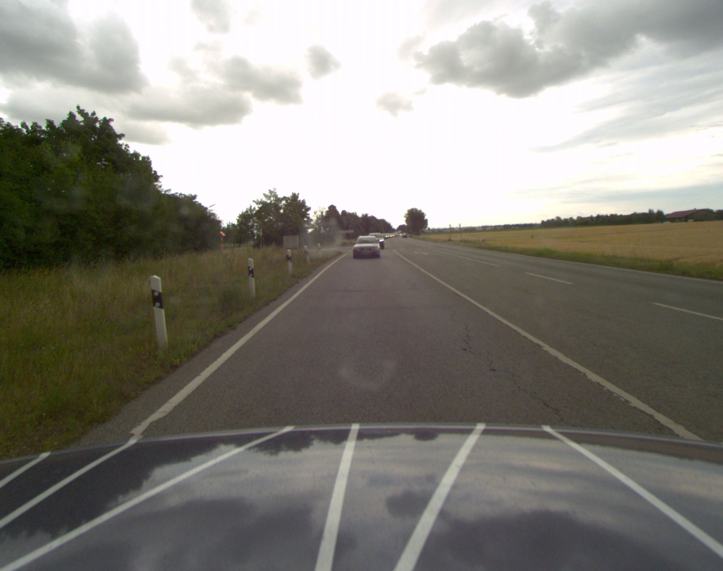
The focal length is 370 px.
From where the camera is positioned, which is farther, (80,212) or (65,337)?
(80,212)

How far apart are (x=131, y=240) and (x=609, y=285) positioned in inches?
865

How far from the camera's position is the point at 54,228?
1534 cm

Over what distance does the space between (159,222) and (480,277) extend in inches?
708

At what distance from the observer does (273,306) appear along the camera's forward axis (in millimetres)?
9102

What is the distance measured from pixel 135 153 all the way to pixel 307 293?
26283mm

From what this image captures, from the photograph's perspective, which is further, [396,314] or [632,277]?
[632,277]

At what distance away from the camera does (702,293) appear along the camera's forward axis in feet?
30.6

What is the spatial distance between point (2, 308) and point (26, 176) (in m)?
11.3

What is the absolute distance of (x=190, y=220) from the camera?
27.1 m

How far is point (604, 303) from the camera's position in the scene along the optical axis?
8442 mm

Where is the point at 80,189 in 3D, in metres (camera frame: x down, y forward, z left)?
(-5.12, 19.18, 15.04)

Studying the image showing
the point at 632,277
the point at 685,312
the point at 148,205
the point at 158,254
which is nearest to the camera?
the point at 685,312

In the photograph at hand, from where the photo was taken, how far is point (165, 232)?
22.4 m

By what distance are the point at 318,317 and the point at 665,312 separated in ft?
22.4

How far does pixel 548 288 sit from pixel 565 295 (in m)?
1.18

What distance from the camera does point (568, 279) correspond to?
482 inches

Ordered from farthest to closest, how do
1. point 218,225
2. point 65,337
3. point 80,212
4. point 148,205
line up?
point 218,225 > point 148,205 > point 80,212 > point 65,337

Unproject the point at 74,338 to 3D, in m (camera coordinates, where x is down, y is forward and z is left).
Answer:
(0.91, 6.61, 5.03)

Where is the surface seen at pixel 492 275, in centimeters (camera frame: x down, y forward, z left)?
(-39, 1371, -480)

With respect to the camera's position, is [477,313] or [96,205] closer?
[477,313]

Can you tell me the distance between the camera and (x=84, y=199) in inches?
646

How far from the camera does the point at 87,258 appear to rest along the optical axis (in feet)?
57.6
